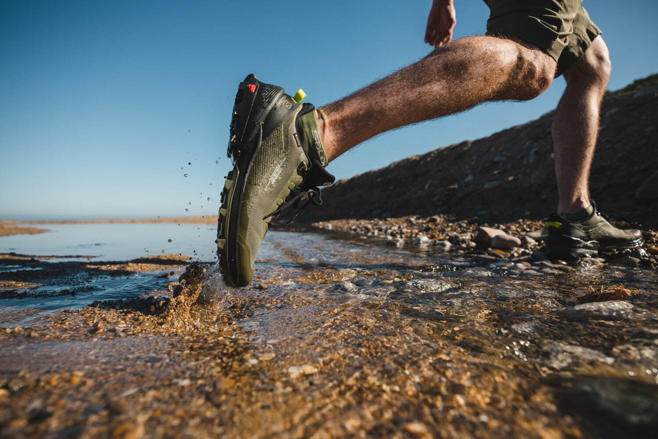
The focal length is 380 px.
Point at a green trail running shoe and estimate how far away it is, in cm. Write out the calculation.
Pixel: (266, 171)
Endpoints: (234, 286), (284, 90)
Apparent span = √((284 − 234)² + (286 − 90)²) = 202 px
Physical span ≈ 30.5 cm
Depth = focal length × physical span / apparent span = 380 × 30.5 / 202 = 57.4 cm
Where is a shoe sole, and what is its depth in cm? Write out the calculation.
Pixel: (240, 170)
Endpoints: (224, 280), (256, 79)
Apparent span = √((256 − 224)² + (280 − 79)²) = 204 px
Physical span ≈ 30.5 cm
Depth = focal length × physical span / apparent span = 380 × 30.5 / 204 = 56.8 cm
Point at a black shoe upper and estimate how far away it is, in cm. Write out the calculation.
Pixel: (587, 236)
Endpoints: (547, 237), (641, 236)
Apparent span = √((641 − 547)² + (237 − 236)²) = 94 px
Physical span ≈ 22.7 cm
Depth = focal length × physical span / apparent span = 380 × 22.7 / 94 = 91.8 cm
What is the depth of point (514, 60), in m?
0.61
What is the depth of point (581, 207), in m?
0.90
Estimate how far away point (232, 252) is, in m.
0.54
